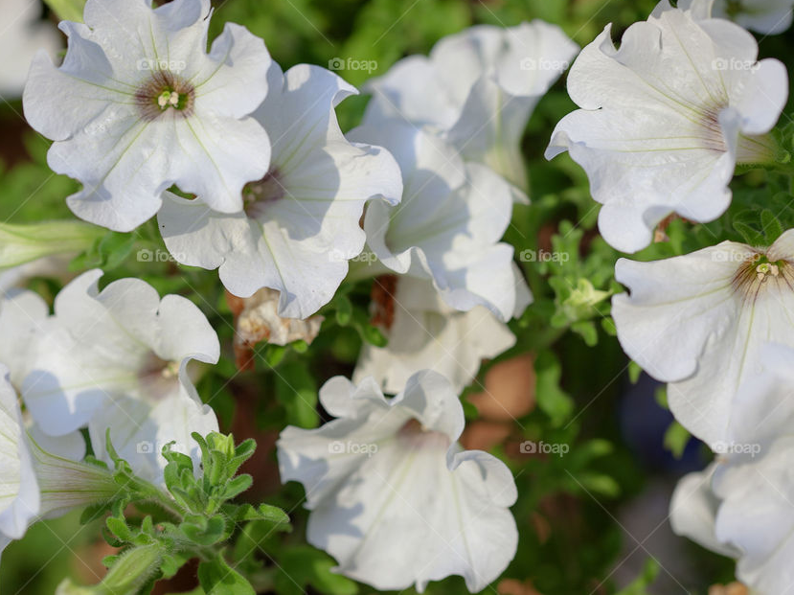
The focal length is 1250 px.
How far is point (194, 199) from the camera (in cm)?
31.4
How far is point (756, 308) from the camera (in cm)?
31.2
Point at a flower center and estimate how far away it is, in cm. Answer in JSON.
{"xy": [165, 96], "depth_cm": 31.9}
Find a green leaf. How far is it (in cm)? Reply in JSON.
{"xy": [551, 389], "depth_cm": 37.4}
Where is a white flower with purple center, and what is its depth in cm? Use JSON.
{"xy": [291, 200], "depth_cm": 32.7}
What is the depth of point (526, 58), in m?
0.38
